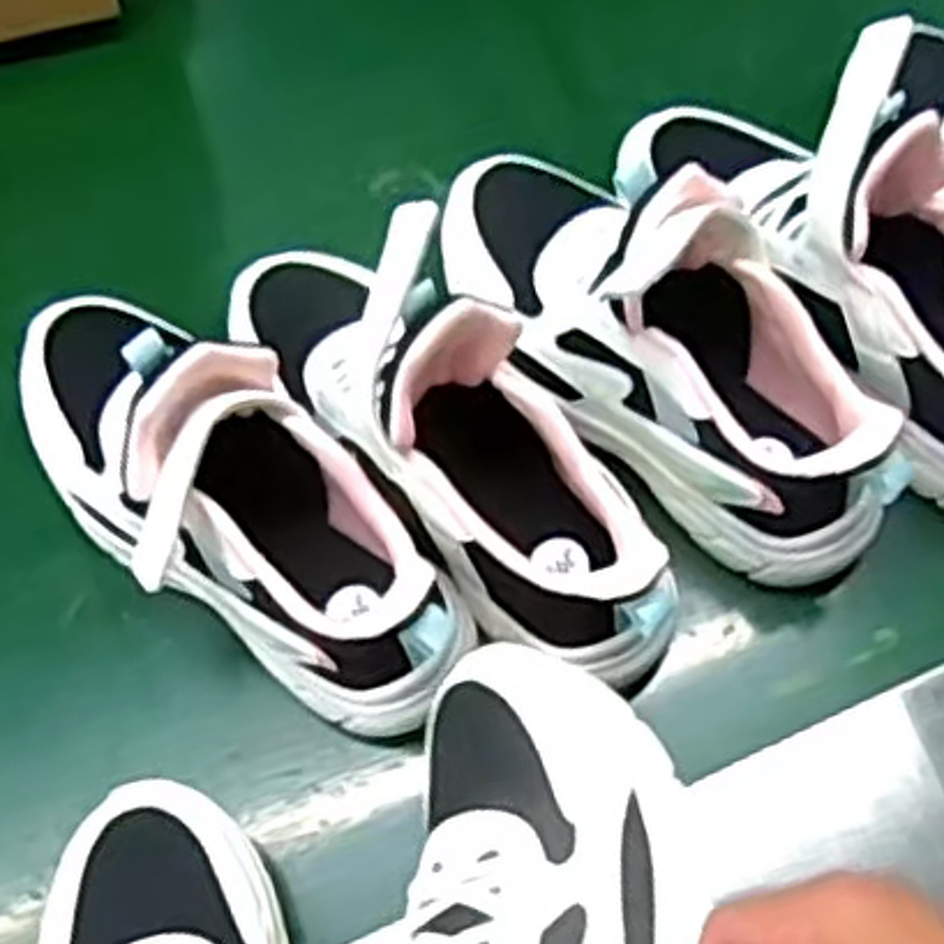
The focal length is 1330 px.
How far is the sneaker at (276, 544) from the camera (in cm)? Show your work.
Opposite edges: (65, 299), (406, 735)
Physical span across the line of sight: about 24.0 cm
Apparent span = sqrt((406 - 65)^2 + (735 - 299)^2) = 554 px
Distance = focal length * physical span / apparent span = 1330 * 24.0 / 554 = 57.6 cm
